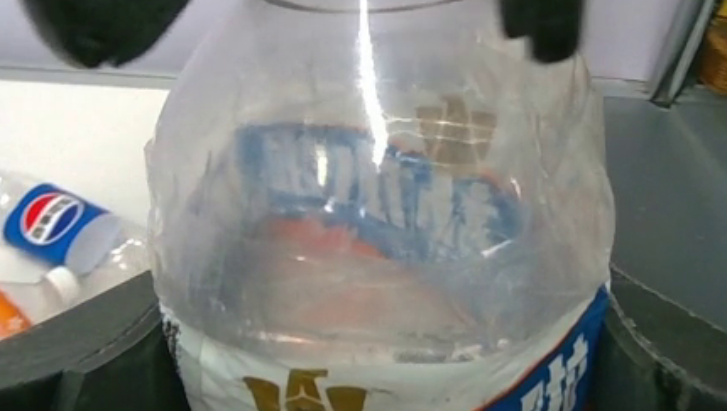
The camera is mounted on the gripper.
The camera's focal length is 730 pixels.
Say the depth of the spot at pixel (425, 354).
81 millimetres
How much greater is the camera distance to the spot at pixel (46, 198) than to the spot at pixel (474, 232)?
604 millimetres
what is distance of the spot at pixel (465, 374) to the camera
82 millimetres
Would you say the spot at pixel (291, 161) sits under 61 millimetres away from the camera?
no
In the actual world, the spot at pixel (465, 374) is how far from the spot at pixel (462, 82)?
33 millimetres
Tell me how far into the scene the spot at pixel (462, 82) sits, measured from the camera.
82 millimetres
